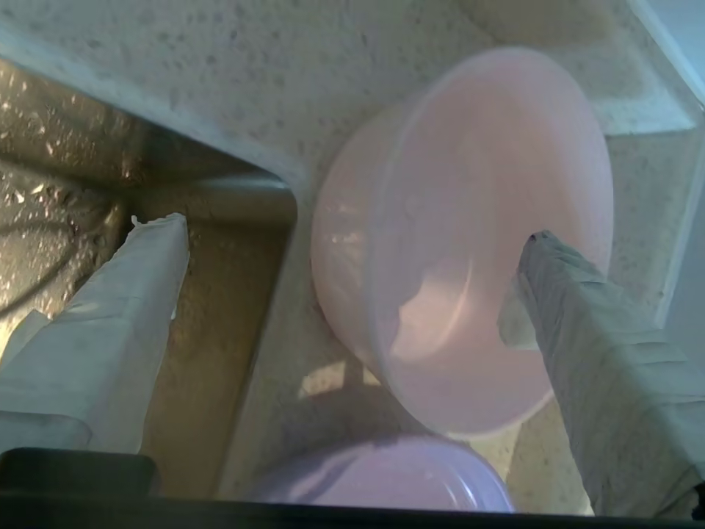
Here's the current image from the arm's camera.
Work out how far the surface at (258, 26) is from the camera's viewpoint. Use millimetres. Format: JSON
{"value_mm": 149}

The surface at (8, 159) is how far from the camera (millimetres)? Format: JSON
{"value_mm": 278}

quick q: the surface at (83, 250) under 600 mm from the cam? Format: JSON
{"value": true}

Compute the depth of the surface at (388, 37) in camera coordinates. Use millimetres. Format: JSON
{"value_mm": 180}

